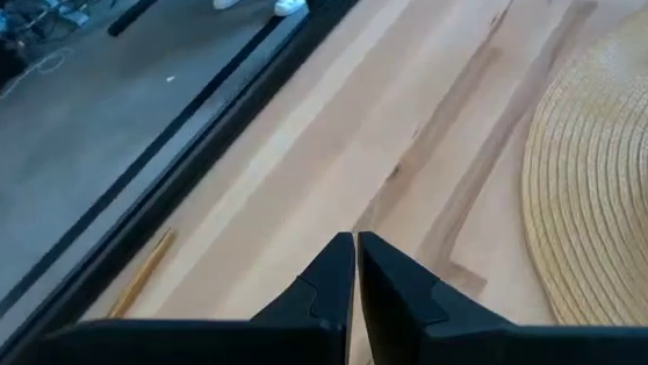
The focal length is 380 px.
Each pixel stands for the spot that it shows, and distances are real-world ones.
How much distance lies between the point at (563, 88) and the point at (571, 277), point to point? -> 0.4 ft.
Tell me the distance from the viewpoint to the point at (224, 16). -> 6.2 ft.
By how much does the camera's distance to the point at (163, 98) exceed its distance to the point at (21, 285)? -> 1.1 ft.
Next: the point at (571, 277) or the point at (472, 84), which is closer to the camera? -> The point at (571, 277).
Determine whether the point at (563, 88) is located at a distance greater than 2 ft from the camera. -> No.
how far between the point at (242, 56) and the point at (472, 84) -> 5.0 ft.
Where along the depth axis is the point at (242, 56), counting from the camera? -> 5.4 ft.
